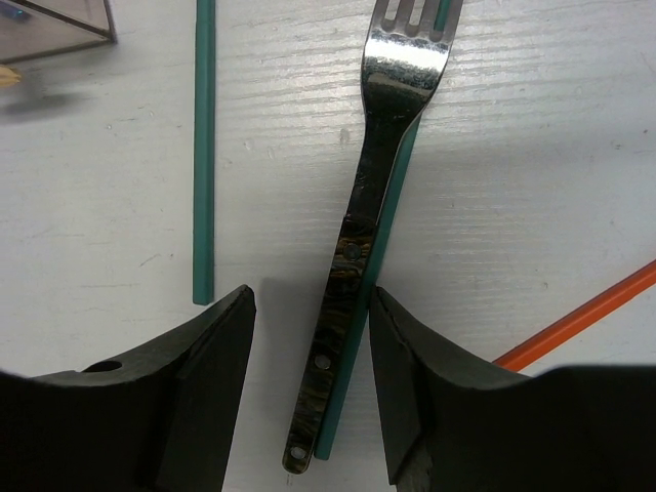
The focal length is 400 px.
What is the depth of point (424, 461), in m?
0.070
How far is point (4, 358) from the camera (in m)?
0.187
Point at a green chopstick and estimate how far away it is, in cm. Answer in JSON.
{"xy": [201, 286], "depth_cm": 16.0}
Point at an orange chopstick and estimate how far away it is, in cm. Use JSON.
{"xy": [581, 318], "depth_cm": 14.4}
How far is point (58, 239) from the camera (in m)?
0.168
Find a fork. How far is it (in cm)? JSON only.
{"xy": [406, 55], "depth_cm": 12.4}
